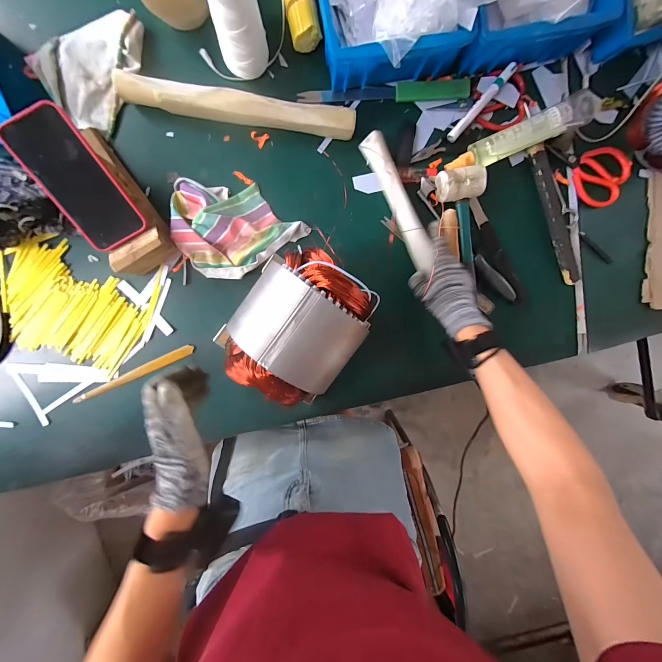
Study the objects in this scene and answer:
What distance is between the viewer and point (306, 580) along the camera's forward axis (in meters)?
0.257

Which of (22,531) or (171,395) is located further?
(22,531)

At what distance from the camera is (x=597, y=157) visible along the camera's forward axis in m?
0.477

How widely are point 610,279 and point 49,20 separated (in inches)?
39.13

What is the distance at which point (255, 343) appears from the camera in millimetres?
319

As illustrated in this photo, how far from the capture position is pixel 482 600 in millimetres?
1421

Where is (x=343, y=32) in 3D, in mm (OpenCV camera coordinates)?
(17, -413, 398)

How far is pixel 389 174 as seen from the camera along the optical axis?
17.73 inches

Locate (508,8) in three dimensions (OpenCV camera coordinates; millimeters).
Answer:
(250, -455, 406)

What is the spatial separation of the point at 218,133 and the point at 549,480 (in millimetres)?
633

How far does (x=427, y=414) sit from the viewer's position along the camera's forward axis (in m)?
1.374

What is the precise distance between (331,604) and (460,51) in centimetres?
67.3

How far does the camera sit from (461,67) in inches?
17.33

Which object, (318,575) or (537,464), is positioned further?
(537,464)

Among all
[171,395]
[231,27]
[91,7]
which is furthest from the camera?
[91,7]

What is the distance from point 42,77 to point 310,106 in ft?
1.242

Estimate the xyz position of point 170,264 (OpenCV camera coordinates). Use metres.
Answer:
(-0.264, -0.109, 0.472)

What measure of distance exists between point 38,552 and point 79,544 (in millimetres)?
113

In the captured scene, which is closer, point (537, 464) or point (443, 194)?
point (537, 464)

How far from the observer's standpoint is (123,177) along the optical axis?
0.421 m

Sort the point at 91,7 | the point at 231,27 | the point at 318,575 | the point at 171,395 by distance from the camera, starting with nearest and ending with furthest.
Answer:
1. the point at 318,575
2. the point at 171,395
3. the point at 231,27
4. the point at 91,7

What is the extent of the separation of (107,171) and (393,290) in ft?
1.499

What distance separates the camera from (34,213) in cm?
41.3
